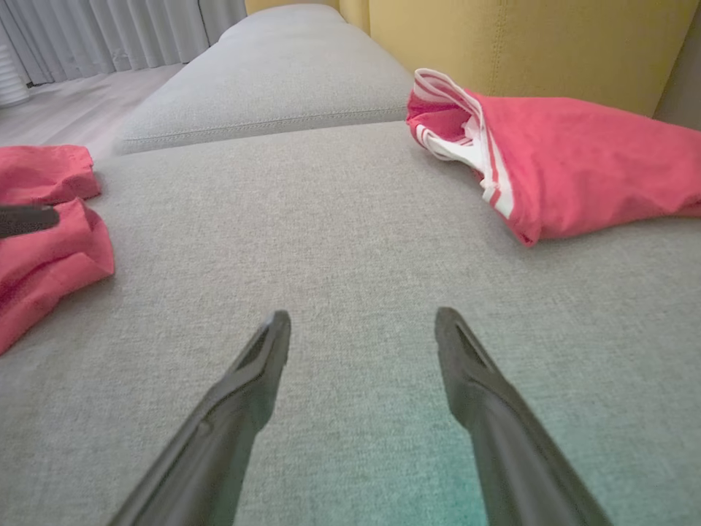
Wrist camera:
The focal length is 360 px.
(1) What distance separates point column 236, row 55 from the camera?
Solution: About 87.9 centimeters.
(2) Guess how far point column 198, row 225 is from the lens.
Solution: About 23.3 centimeters.
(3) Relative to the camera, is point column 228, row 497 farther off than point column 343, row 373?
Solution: No.
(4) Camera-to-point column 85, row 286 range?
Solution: About 19.4 centimeters.
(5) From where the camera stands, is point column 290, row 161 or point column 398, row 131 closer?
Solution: Point column 290, row 161.
